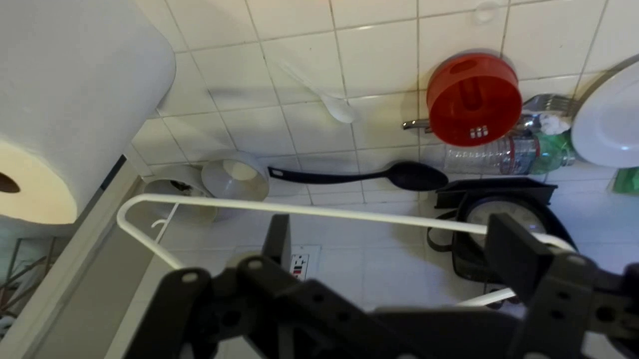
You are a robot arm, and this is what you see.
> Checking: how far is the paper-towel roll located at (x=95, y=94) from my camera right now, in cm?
42
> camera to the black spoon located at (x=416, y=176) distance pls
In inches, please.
26
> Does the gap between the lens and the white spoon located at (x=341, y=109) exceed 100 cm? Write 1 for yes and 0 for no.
0
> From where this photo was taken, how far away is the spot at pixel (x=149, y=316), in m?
0.09
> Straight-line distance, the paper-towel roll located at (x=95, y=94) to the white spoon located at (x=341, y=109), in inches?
13
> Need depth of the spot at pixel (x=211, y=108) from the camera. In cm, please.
63
